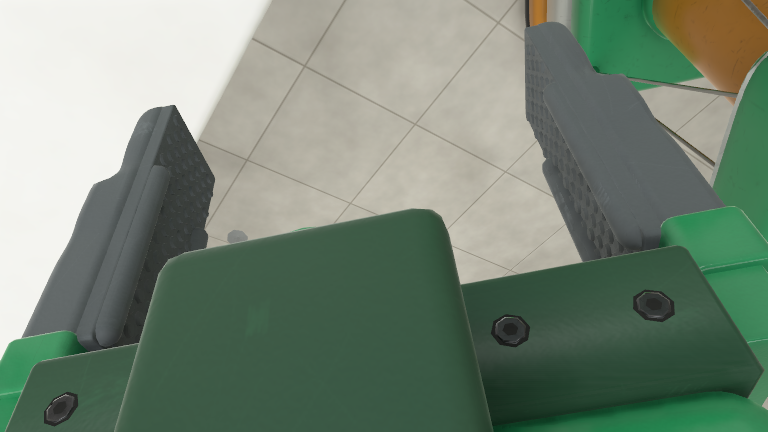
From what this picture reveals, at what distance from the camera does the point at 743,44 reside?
72.6 centimetres

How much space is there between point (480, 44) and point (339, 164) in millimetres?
496

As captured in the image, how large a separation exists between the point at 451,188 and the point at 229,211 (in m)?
0.66

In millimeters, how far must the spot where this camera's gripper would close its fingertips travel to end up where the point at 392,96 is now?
1266

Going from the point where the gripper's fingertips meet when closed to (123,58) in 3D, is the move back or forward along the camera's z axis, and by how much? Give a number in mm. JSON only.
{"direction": "forward", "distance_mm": 211}

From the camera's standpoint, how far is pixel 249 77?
1.32 meters

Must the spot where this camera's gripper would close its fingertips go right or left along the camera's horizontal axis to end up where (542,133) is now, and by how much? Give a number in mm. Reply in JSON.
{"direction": "right", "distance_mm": 49}

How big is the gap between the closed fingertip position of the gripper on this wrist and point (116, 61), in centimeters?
28.2

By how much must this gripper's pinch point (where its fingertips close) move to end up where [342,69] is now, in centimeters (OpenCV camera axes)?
(-9.3, -32.5, 117.0)

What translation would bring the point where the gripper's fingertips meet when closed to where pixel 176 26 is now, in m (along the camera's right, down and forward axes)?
(-0.126, -0.092, 0.199)

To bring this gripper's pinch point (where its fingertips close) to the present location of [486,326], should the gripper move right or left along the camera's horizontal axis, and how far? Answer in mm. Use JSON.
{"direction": "right", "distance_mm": 21}

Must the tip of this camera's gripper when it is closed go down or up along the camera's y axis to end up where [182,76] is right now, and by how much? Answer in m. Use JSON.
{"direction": "up", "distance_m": 0.066}

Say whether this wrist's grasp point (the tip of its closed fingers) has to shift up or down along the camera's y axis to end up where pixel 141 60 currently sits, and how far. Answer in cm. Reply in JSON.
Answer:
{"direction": "up", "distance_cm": 7.4}

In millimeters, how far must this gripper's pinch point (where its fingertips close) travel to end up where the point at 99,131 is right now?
322

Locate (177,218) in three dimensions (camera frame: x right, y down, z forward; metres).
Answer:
(-0.052, 0.001, 0.137)

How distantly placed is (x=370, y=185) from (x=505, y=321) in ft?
5.02

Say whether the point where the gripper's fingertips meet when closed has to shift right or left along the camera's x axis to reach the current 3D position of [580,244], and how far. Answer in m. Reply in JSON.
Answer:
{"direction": "right", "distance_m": 0.050}

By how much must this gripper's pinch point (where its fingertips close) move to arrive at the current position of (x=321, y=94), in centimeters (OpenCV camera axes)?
(-14.9, -27.4, 121.4)

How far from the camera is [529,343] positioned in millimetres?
67

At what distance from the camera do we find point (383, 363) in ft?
0.15
